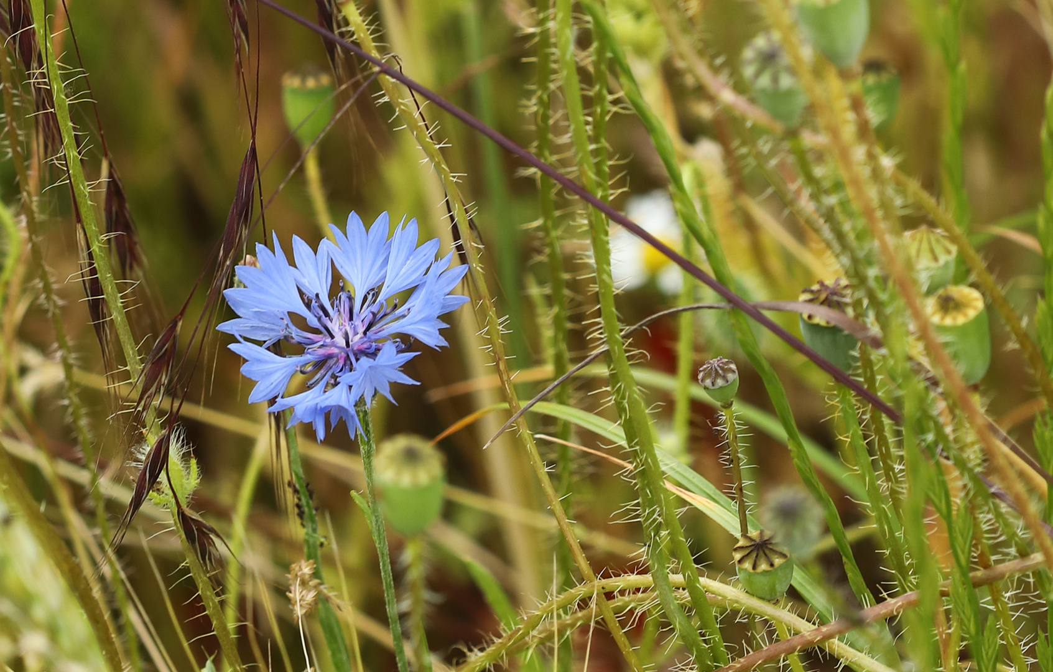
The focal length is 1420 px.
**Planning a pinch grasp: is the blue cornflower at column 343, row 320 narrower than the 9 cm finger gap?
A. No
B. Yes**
B

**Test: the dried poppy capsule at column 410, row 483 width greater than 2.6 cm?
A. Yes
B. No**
B

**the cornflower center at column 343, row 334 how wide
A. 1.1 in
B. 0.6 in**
B

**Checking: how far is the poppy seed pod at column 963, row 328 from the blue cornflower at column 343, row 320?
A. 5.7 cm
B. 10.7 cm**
B

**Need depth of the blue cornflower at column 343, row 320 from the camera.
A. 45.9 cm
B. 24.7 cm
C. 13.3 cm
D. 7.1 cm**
B

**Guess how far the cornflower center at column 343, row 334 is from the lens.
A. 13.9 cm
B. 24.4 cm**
B

